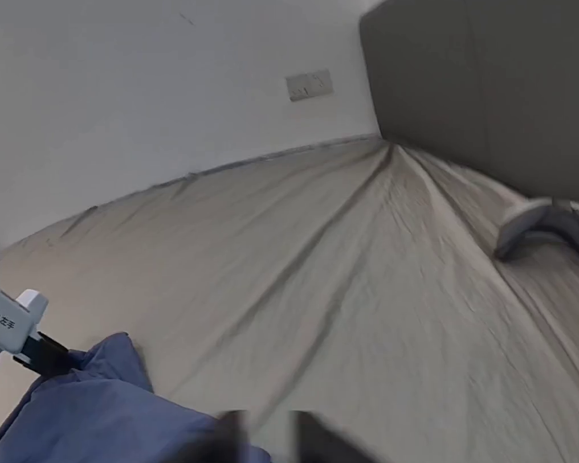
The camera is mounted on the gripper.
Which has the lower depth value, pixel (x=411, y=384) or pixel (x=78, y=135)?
pixel (x=411, y=384)
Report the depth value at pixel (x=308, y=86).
123 cm
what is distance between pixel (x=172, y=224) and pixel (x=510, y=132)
81 cm
